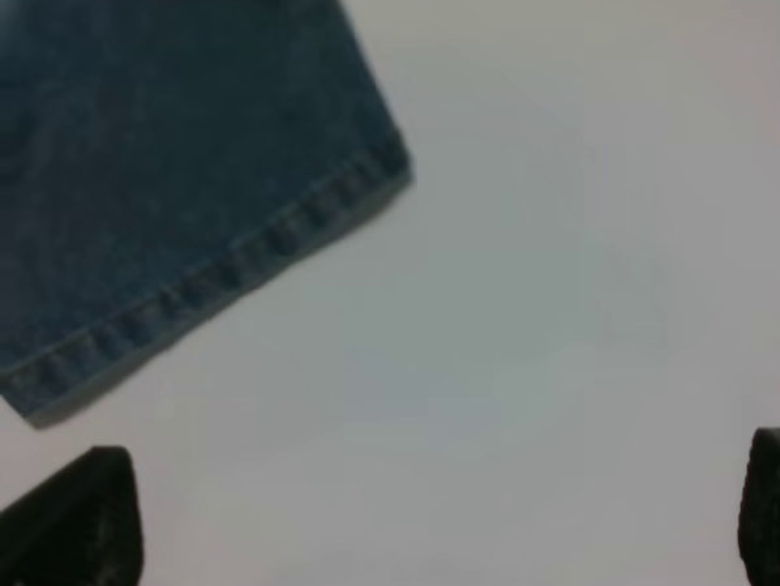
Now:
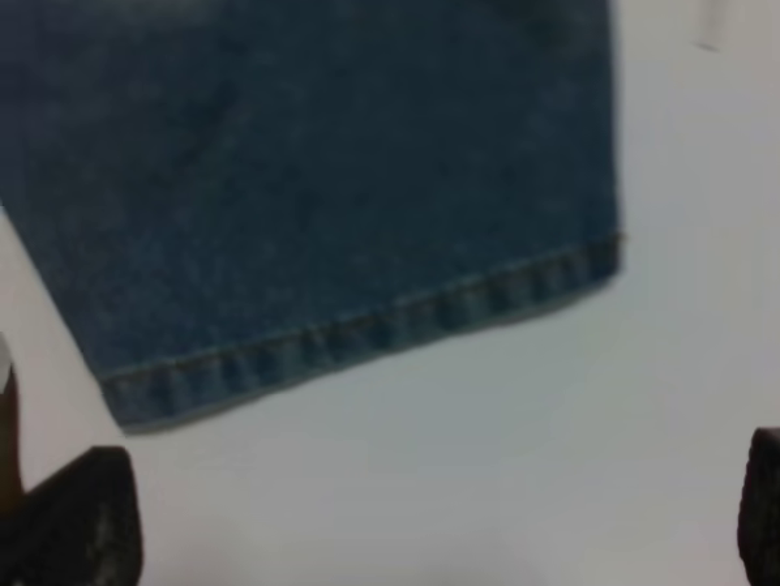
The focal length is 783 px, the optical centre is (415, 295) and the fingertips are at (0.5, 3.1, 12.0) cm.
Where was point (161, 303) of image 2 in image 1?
[28, 303]
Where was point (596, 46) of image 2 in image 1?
out of view
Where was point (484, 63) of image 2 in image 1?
[233, 34]
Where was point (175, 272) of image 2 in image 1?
[34, 270]
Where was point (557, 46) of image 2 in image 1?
[287, 5]
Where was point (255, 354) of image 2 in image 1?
[120, 323]
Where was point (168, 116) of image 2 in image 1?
out of view
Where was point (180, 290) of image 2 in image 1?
[42, 285]
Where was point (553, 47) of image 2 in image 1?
[284, 7]
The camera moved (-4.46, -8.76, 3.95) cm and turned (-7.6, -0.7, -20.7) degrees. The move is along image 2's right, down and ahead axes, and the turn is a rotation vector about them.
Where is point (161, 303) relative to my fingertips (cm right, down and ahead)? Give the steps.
In image 1: (28, 303)
Lens distortion: small
Without the rotation = (28, 303) rotated by (7.6, 0.7, 20.7) degrees = (74, 63)
Shift in y = 63 - 303 = -240 px
Pixels from centre = 63 - 295 = -232 px
Depth = (focal length · move down - pixels from centre · move ahead) / shift = (783 · (-8.76) - (-232) · 3.95) / (-240) = (-6859.08 - (-916.4)) / (-240) = -5942.68 / (-240) = 24.8 cm
Right of the camera = (x - centre x) · depth / focal length = (161 - 415) · 24.8 / 783 = -8.0 cm
Down from the camera = (y - centre y) · depth / focal length = (303 - 295) · 24.8 / 783 = 0.3 cm
From the fingertips = (right, down, depth) - fingertips = (-8.0, 0.3, 24.8) - (0.5, 3.1, 12.0) = (-8.5, -2.8, 12.8) cm
Is that point where the fingertips would close? no
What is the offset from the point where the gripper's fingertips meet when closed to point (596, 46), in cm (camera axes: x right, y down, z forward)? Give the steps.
In image 1: out of view, so can't triangulate
Estimated depth ≈ 27.5 cm
Right of the camera ≈ 6.3 cm
Down from the camera ≈ -8.6 cm
From the fingertips = (right, down, depth) - fingertips = (6.3, -8.6, 27.5) - (0.5, 3.1, 12.0) = (5.8, -11.7, 15.5) cm
Is that point where the fingertips would close? no
